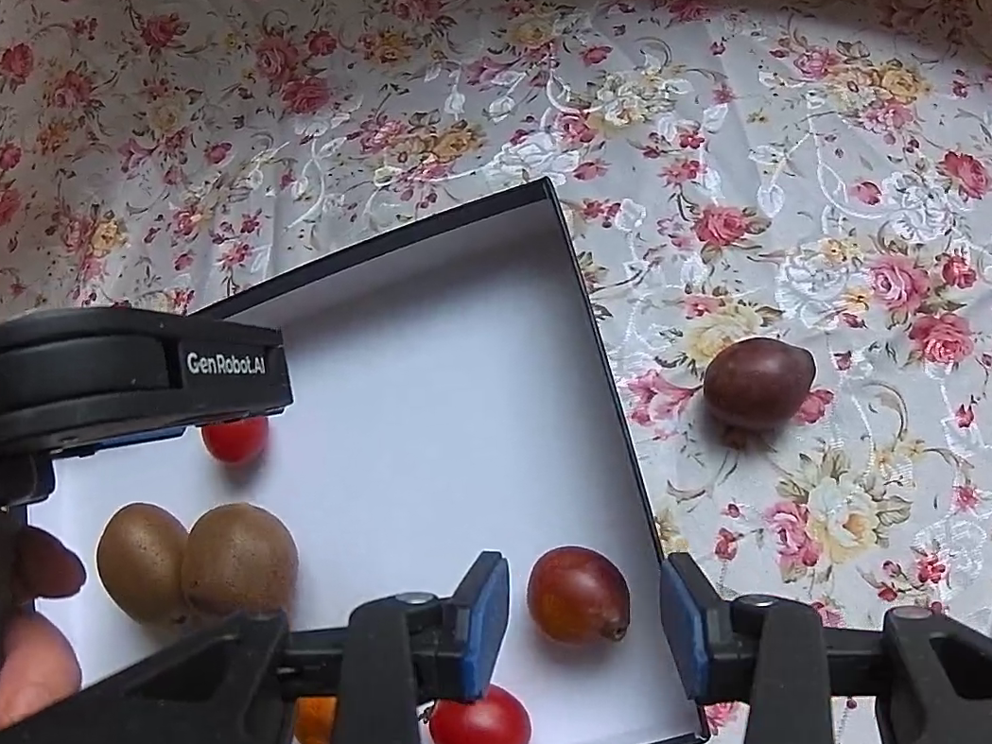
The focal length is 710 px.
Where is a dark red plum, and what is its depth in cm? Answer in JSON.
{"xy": [579, 593], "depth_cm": 23.3}
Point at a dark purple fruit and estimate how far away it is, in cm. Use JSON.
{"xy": [758, 380], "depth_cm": 24.9}
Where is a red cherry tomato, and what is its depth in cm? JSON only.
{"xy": [236, 439], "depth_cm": 28.0}
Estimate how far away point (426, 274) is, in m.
0.297
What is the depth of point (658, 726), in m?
0.239
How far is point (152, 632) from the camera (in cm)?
28.3
